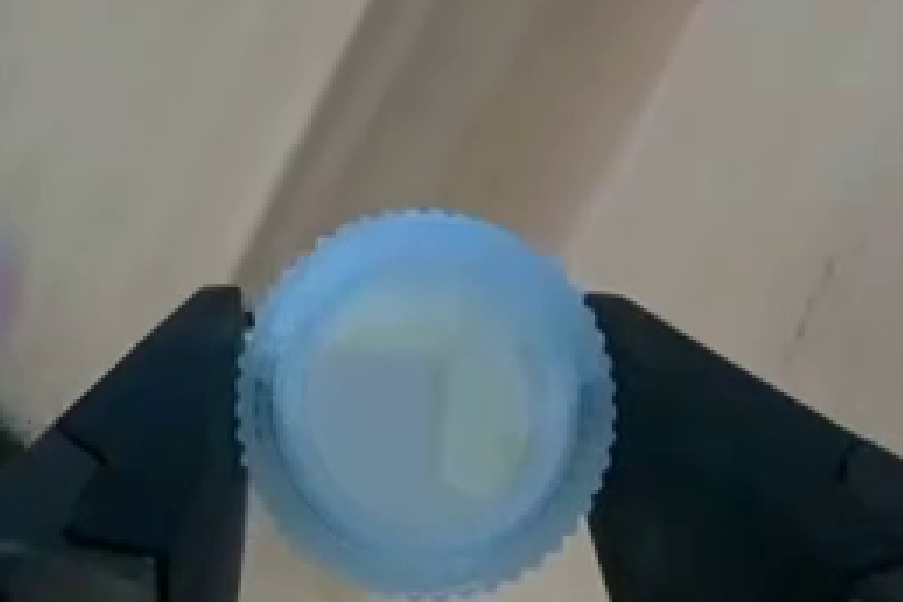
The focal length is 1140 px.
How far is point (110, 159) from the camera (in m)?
0.277
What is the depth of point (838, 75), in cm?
34.8
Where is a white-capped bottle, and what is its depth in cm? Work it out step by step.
Location: (425, 407)
Edges: (427, 211), (427, 596)
Span in pixels = 596 - 211 = 385 px
True span ≈ 3.1 cm
Depth = focal length · true span / span in pixels = 1140 · 3.1 / 385 = 9.2 cm
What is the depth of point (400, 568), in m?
0.091
